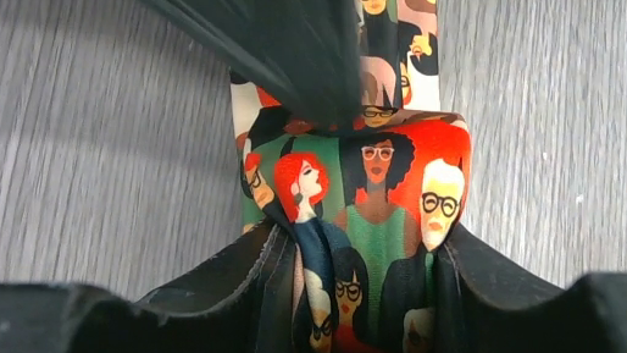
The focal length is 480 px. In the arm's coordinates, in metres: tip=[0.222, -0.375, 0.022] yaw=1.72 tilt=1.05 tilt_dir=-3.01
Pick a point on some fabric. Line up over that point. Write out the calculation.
Fabric: pixel (367, 193)
Going straight down, the gripper lands at: (362, 205)
Error right in the image: about 0.000 m
Error up in the image: about 0.000 m
Image right, in the arm's axes = (cos(yaw), sin(yaw)) = (cos(1.72), sin(1.72)) = (-0.149, 0.989)
Image up, in the arm's axes = (-sin(yaw), cos(yaw)) = (-0.989, -0.149)
Move = error right * image right + error up * image up = 0.000 * (-0.149, 0.989) + 0.000 * (-0.989, -0.149) = (0.000, 0.000) m
Target = tip + move = (0.222, -0.375) + (0.000, 0.000) = (0.222, -0.375) m
Length of the move = sqrt(0.000^2 + 0.000^2) = 0.000 m
Already lined up (within 0.02 m)? 0.000 < 0.02, so yes
